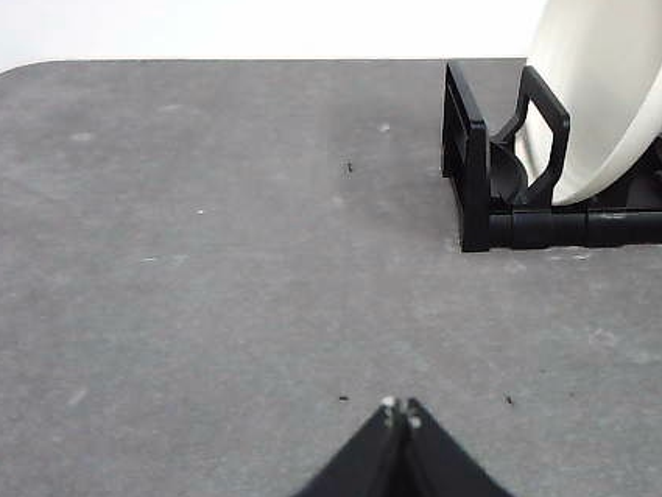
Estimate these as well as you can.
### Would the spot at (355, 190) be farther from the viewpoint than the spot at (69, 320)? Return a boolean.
True

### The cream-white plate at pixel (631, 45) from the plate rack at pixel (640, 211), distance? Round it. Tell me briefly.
It comes to 10 cm.

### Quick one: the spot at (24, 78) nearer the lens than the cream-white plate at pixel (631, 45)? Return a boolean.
False

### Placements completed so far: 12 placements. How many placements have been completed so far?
A total of 12 placements have been completed so far.

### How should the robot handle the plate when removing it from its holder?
It should grip the plate gently by its rim and lift it straight up out of the slot.

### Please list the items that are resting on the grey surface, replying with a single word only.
Dishware

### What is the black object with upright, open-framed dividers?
A dish rack

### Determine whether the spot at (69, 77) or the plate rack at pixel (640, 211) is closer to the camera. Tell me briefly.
the plate rack at pixel (640, 211)

